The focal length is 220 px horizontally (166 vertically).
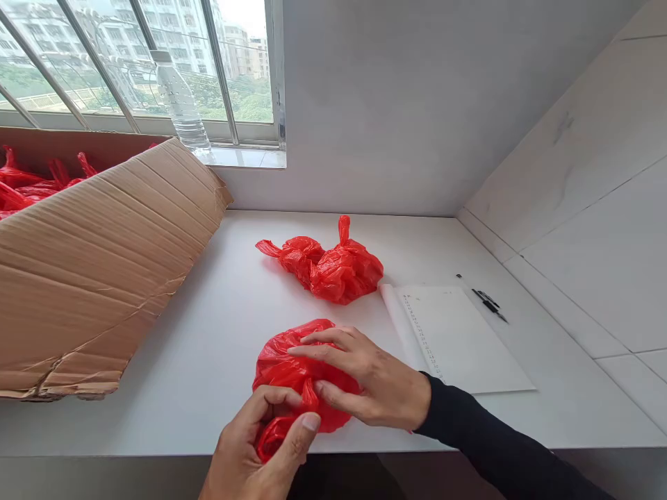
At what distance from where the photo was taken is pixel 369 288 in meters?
0.421

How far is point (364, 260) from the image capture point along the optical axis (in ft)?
1.311

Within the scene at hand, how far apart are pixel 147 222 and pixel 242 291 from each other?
0.299 meters

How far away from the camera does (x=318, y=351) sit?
237mm

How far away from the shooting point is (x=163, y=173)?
345 mm

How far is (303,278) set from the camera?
15.18 inches

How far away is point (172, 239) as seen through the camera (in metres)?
0.327

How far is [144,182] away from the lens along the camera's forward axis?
1.023ft

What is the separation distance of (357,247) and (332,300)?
0.135 meters

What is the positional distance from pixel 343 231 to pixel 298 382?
1.016 feet

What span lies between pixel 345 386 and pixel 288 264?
0.240 meters

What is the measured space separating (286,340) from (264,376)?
2.32 inches

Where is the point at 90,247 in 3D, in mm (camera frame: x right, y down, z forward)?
(-283, -4, 229)

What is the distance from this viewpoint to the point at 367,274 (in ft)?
1.337

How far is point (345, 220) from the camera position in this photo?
1.392 ft

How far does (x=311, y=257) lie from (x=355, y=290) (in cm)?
11.3

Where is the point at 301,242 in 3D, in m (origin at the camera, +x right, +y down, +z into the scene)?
(-0.066, -0.021, 0.439)

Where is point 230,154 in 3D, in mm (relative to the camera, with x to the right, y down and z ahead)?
(-297, -366, 606)
